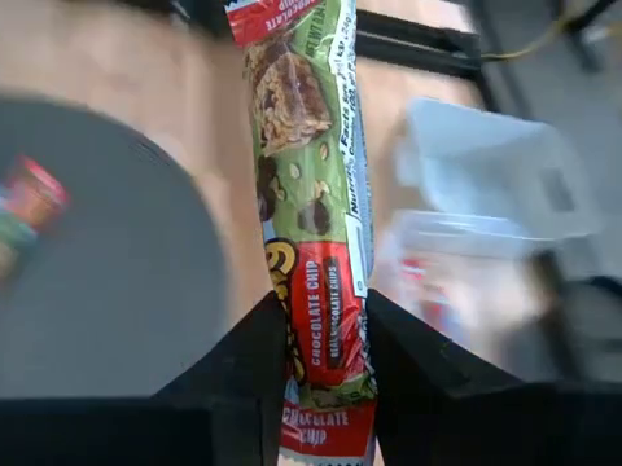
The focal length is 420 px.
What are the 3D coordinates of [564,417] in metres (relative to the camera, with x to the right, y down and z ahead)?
(0.022, 0.016, 0.038)

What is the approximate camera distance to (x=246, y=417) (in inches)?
1.89

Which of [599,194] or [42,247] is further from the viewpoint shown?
[599,194]

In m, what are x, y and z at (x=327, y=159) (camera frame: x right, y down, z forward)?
(0.003, -0.016, 0.093)

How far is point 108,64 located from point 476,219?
0.401m

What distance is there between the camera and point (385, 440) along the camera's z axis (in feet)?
0.268

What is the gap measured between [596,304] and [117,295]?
41.1 cm

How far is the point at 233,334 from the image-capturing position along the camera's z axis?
0.250 feet

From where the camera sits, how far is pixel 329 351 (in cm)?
8.5

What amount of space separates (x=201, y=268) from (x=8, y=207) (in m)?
0.152

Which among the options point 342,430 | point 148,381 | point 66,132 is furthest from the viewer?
point 66,132

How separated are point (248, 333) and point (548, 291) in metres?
0.494

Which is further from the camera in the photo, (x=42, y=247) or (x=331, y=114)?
(x=42, y=247)

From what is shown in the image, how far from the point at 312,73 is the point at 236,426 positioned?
0.081m

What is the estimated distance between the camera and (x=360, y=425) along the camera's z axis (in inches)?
3.36

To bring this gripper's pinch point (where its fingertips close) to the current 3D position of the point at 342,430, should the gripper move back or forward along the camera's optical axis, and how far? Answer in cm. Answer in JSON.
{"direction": "back", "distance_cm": 2.4}

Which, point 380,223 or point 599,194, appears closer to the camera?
point 380,223

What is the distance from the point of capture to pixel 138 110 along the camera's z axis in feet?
1.336

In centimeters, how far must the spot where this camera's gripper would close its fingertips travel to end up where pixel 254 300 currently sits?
25.9

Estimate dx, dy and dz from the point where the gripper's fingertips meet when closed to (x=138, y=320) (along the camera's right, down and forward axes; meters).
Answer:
(-0.137, 0.049, 0.207)

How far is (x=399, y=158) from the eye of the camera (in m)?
0.421

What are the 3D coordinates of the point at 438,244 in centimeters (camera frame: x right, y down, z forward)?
(12.4, 1.1, 42.3)

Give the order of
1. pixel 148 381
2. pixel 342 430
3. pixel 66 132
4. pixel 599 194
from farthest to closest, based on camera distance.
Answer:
1. pixel 599 194
2. pixel 66 132
3. pixel 148 381
4. pixel 342 430

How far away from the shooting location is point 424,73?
1.995 feet

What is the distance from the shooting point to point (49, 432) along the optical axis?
0.108ft

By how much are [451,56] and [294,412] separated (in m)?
0.647

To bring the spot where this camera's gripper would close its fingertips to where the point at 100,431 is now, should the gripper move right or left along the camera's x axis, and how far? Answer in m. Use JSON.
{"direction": "left", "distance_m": 0.020}
